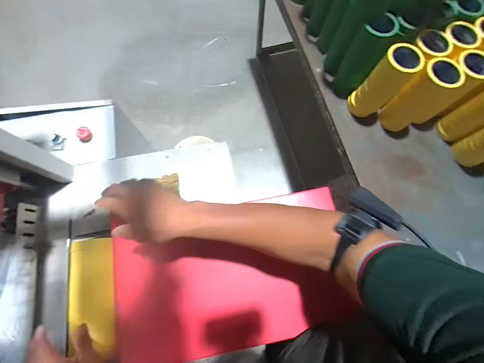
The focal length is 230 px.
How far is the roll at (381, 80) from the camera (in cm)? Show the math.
Edge pixels: (416, 47), (351, 114)
Actual size ≈ 29.5 cm
Size in the image = √((416 − 351)² + (114 − 47)²) = 93 px
Distance from the camera = focal length × actual size / size in the image = 230 × 29.5 / 93 = 73.0 cm
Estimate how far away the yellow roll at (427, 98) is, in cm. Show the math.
Edge pixels: (388, 131), (458, 65)
Actual size ≈ 30.8 cm
Size in the image = √((458 − 388)² + (131 − 65)²) = 96 px
Distance from the camera = focal length × actual size / size in the image = 230 × 30.8 / 96 = 73.8 cm
